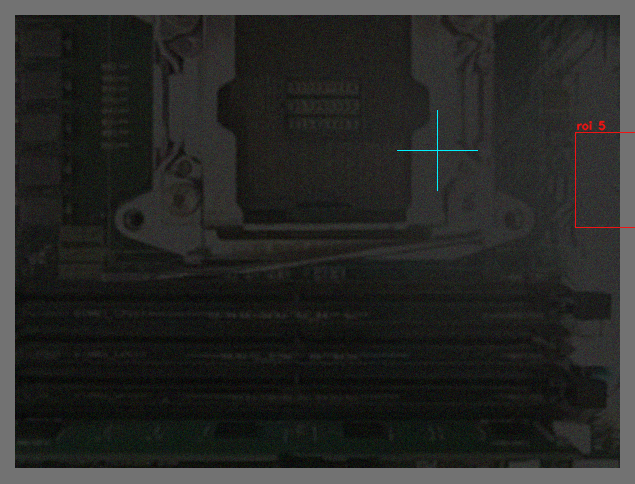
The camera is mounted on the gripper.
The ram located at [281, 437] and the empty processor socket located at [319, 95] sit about 8.2 cm from each other.
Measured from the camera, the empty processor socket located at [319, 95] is 21.8 cm away.
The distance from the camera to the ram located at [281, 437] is 20.7 cm.
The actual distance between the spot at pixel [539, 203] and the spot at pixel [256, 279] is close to 7.3 cm.
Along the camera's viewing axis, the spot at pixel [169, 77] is 21.6 cm out.
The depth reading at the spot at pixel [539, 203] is 22.4 cm.
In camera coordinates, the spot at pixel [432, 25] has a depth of 21.4 cm.
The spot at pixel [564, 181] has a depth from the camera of 22.3 cm.
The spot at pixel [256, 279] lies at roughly 22.3 cm from the camera.
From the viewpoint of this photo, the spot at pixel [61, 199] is 21.8 cm away.
